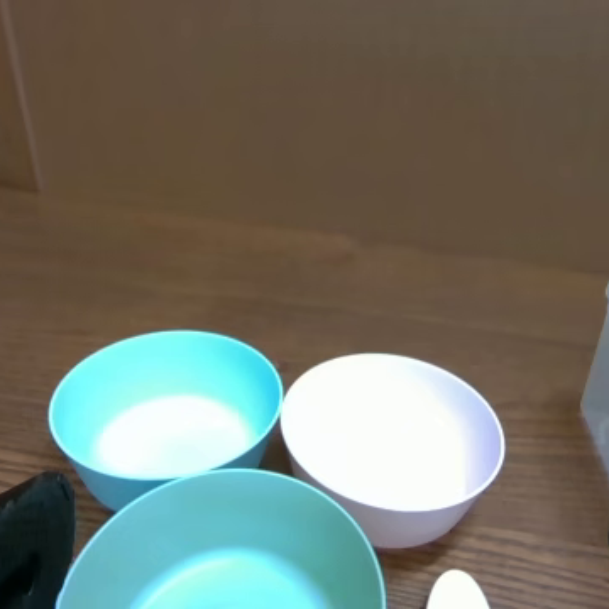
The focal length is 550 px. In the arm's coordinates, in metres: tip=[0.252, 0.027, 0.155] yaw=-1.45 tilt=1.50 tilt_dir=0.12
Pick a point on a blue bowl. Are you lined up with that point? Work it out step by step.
Blue bowl: at (235, 538)
Spot straight below the gripper: below the image
Offset right in the image ≈ -0.036 m
Offset up in the image ≈ 0.102 m
Image right, in the arm's axes = (cos(yaw), sin(yaw)) = (cos(-1.45), sin(-1.45)) = (0.121, -0.993)
Image up, in the arm's axes = (-sin(yaw), cos(yaw)) = (0.993, 0.121)
Move = offset right × image right + offset up × image up = -0.036 × (0.121, -0.993) + 0.102 × (0.993, 0.121) = (0.097, 0.048) m
Target = tip + move = (0.252, 0.027) + (0.097, 0.048) = (0.349, 0.075) m
Distance to move = √(0.097² + 0.048²) = 0.108 m
Lined up (within 0.02 m)? 0.108 ≥ 0.02, so no
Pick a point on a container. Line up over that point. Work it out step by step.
Container: at (393, 438)
Spot straight below the gripper: below the image
Offset right in the image ≈ 0.046 m
Offset up in the image ≈ 0.190 m
Image right, in the arm's axes = (cos(yaw), sin(yaw)) = (cos(-1.45), sin(-1.45)) = (0.121, -0.993)
Image up, in the arm's axes = (-sin(yaw), cos(yaw)) = (0.993, 0.121)
Move = offset right × image right + offset up × image up = 0.046 × (0.121, -0.993) + 0.190 × (0.993, 0.121) = (0.194, -0.023) m
Target = tip + move = (0.252, 0.027) + (0.194, -0.023) = (0.446, 0.004) m
Distance to move = √(0.194² + (-0.023)²) = 0.195 m
Lined up to begin with (within 0.02 m)? 0.195 ≥ 0.02, so no
